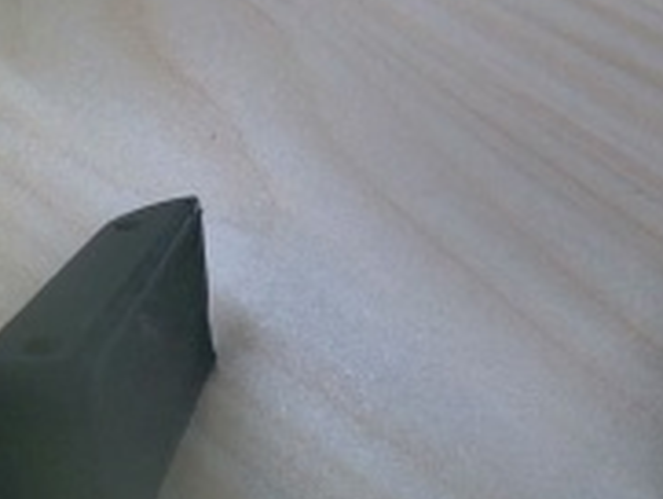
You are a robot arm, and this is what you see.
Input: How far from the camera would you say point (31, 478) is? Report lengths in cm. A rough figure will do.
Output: 7 cm
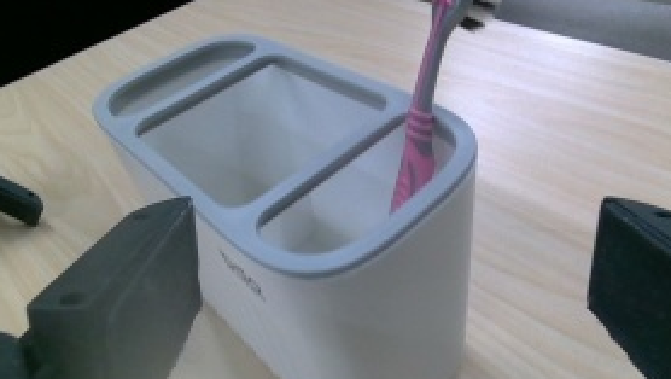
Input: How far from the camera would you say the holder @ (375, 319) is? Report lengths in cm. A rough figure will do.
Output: 15 cm
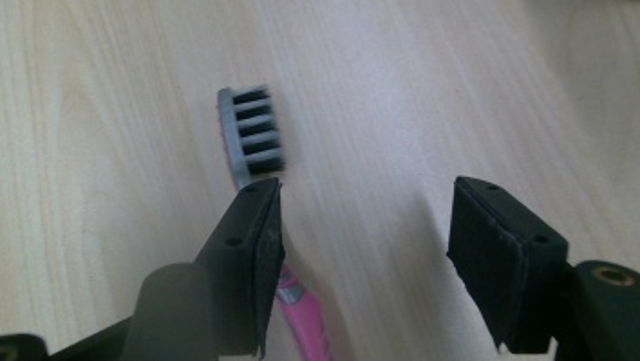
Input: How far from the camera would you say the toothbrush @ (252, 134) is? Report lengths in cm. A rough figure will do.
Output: 12 cm
